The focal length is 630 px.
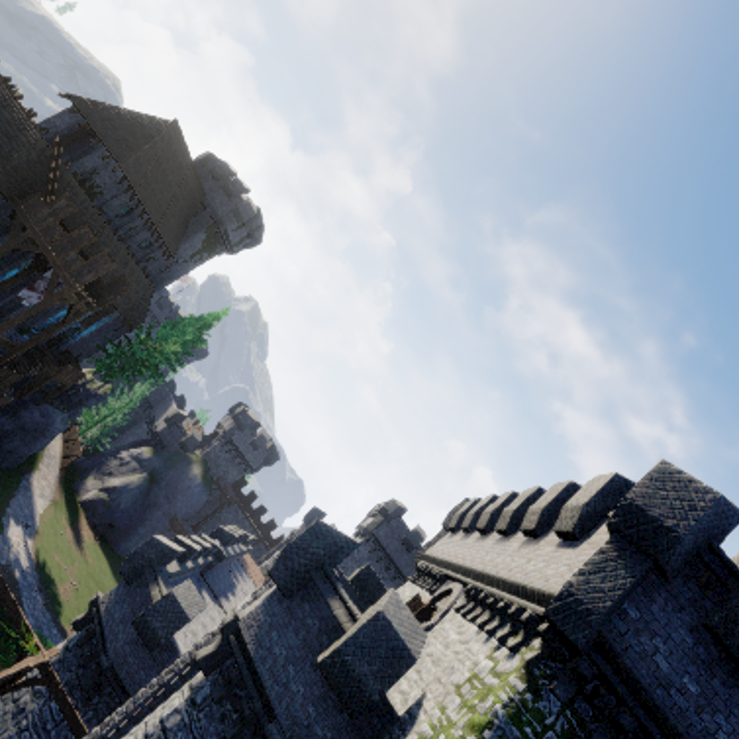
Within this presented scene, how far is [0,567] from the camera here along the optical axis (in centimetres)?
4277

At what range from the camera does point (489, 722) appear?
39.8ft

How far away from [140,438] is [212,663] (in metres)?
62.5

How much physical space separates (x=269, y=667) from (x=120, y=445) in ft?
206

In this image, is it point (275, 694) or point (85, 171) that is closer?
point (275, 694)

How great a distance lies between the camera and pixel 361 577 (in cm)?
2683

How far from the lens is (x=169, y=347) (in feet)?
185

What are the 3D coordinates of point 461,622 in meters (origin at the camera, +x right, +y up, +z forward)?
(2.57, -6.65, 18.25)

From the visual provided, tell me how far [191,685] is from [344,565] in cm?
4417

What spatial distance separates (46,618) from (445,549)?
30.9 m

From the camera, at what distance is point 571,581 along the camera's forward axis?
1236 cm

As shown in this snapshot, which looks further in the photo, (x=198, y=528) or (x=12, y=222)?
(x=198, y=528)

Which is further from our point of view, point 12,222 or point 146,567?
point 12,222

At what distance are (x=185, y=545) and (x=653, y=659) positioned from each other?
25.5 meters

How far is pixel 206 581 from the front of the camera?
40804mm

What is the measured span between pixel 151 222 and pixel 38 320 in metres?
10.7

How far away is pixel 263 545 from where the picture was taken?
75.2 meters

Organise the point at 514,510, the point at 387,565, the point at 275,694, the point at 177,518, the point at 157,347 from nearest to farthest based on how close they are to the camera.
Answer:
the point at 275,694, the point at 514,510, the point at 157,347, the point at 387,565, the point at 177,518

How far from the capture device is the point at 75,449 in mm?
64203

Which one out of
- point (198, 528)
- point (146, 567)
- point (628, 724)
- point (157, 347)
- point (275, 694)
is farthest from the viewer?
point (198, 528)

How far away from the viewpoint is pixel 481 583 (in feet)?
62.8

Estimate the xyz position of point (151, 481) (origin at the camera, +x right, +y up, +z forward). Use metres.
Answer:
(-21.99, -10.66, 68.13)

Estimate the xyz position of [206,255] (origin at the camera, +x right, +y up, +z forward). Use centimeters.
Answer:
(-1576, 1151, 6118)
